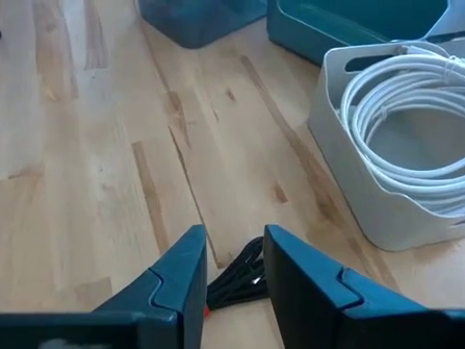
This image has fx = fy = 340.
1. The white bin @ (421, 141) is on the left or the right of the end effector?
right
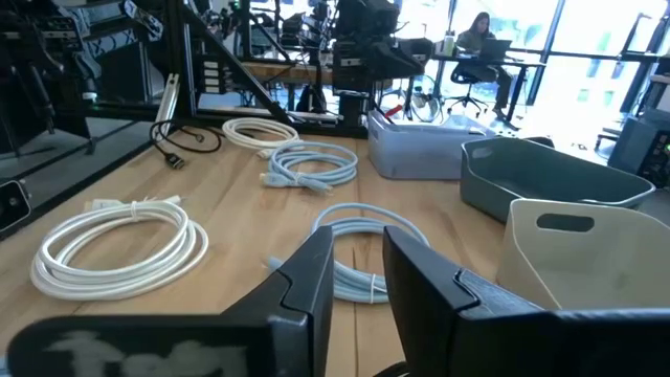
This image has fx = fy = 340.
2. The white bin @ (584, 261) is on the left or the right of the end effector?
right
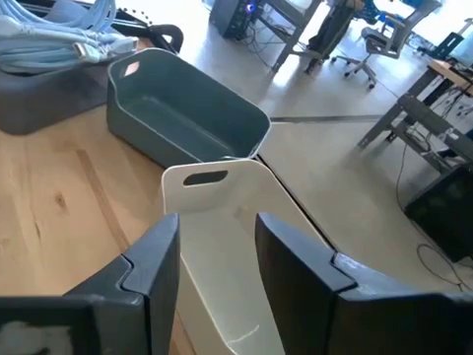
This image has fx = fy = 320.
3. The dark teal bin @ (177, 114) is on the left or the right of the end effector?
left
